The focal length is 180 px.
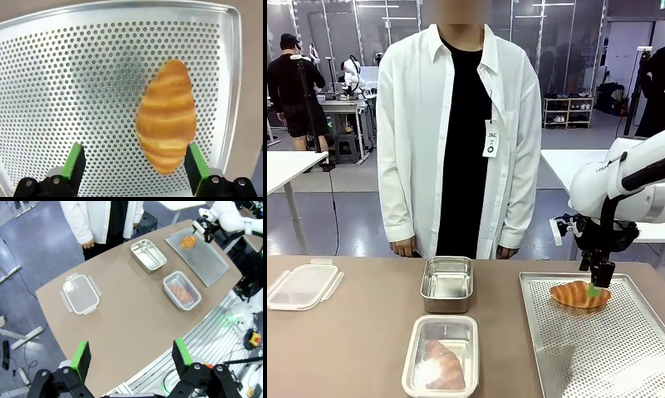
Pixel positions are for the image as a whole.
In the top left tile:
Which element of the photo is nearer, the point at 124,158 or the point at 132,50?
the point at 132,50

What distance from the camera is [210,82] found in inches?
8.54

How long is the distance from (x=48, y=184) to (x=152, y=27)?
0.19m

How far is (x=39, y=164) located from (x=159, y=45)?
24.5 cm

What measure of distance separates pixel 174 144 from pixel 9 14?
265mm

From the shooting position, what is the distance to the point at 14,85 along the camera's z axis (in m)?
0.21

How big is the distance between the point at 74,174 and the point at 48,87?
14.5 cm

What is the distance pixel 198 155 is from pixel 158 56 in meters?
0.13

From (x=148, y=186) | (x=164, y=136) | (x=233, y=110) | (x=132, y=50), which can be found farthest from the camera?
(x=148, y=186)

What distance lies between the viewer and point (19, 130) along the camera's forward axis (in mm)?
227

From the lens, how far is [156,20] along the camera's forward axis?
19.4 centimetres

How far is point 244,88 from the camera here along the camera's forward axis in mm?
222

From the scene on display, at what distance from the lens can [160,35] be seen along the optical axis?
0.655ft

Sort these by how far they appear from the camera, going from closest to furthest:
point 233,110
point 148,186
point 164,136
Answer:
point 164,136 → point 233,110 → point 148,186

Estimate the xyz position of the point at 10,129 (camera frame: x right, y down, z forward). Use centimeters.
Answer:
(-18.5, 4.7, 22.8)

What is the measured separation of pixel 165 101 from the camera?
0.18m

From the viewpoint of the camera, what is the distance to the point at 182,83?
0.18 metres

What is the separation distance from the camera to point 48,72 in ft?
0.69

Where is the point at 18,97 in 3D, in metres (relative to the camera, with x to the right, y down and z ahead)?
(-0.154, -0.001, 0.213)

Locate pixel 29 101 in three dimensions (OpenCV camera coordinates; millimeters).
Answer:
(-138, 4, 217)

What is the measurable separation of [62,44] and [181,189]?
0.28m

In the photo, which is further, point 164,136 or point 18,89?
point 18,89

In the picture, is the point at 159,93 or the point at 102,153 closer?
the point at 159,93
